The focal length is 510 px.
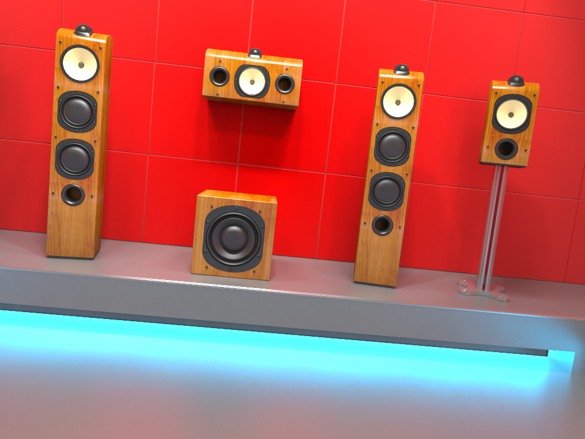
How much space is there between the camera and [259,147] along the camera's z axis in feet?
9.33

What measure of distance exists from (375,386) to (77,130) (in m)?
1.81

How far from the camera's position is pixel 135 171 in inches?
111

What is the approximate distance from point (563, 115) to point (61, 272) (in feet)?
9.06

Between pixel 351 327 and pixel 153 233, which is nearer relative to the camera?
pixel 351 327

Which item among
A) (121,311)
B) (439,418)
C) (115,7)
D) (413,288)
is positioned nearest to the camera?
(439,418)

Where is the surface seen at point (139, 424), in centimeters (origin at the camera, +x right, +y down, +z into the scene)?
(-45, 60, 149)

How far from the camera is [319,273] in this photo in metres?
2.58

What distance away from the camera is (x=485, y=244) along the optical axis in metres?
2.47

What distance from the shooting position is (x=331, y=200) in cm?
290

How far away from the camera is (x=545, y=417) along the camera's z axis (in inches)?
71.2

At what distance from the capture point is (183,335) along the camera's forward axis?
222cm

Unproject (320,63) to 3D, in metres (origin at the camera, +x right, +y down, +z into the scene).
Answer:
(0.15, -0.86, 2.80)

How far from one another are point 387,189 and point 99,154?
133 centimetres

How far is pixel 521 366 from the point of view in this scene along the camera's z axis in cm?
229

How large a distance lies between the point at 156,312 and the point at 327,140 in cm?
135

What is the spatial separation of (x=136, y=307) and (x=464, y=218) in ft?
6.19

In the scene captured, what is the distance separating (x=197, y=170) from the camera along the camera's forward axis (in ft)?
9.32

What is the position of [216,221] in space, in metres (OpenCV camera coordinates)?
(-0.34, 0.01, 2.27)

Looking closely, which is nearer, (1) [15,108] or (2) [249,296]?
(2) [249,296]

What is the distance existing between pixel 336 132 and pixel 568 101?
135 centimetres

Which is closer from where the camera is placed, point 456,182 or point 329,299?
point 329,299

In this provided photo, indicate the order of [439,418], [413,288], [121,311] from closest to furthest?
1. [439,418]
2. [121,311]
3. [413,288]
